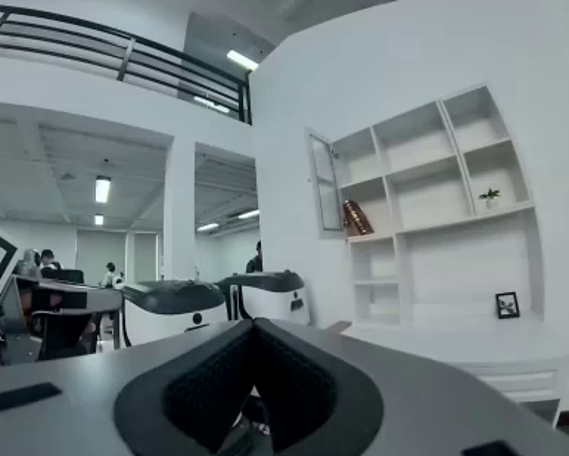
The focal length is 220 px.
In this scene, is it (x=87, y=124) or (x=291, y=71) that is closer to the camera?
(x=87, y=124)

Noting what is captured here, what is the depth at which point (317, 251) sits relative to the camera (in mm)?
1826

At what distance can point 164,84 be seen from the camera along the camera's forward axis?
1.964 meters

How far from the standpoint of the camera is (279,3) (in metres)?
2.638

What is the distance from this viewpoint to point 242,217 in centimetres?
475.5

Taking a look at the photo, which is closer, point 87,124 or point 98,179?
point 87,124

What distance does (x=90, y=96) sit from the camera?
126.6 cm

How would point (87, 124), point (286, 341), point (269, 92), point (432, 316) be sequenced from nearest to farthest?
point (286, 341) → point (432, 316) → point (87, 124) → point (269, 92)

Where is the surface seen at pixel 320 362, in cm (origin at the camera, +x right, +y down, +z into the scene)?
(1.3, 4.6, 7.2)

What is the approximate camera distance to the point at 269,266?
87.91 inches

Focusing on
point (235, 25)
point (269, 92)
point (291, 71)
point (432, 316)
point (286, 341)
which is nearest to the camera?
point (286, 341)

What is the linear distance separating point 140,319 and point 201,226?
4.123 metres

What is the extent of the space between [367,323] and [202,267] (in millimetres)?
4281

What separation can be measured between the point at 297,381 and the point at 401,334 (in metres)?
1.197

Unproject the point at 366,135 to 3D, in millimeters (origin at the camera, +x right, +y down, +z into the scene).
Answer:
(536, -586, 1339)

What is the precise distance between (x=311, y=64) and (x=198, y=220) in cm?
396.7

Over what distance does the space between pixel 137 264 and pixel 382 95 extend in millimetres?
5502

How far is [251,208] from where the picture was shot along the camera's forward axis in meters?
4.712

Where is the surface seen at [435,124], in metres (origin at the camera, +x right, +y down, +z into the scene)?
(0.956, -0.617, 1.189)

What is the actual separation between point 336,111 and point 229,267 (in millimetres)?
4182

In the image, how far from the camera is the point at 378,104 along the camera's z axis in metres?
1.459

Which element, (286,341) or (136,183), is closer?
(286,341)

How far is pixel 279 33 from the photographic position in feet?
9.817
